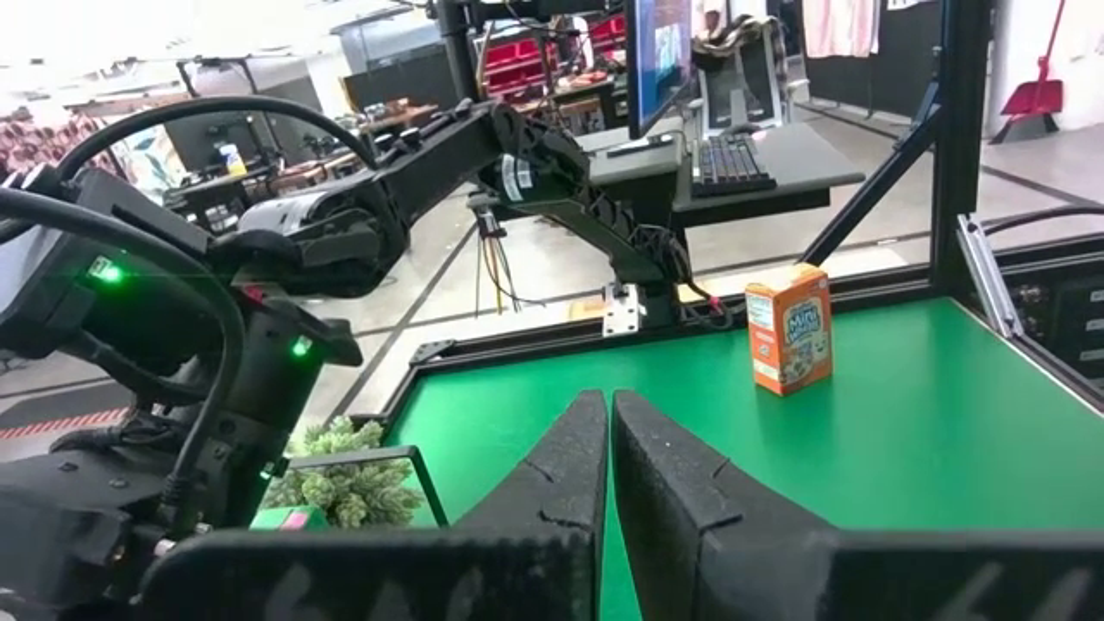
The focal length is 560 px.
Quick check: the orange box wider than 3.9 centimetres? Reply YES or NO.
YES
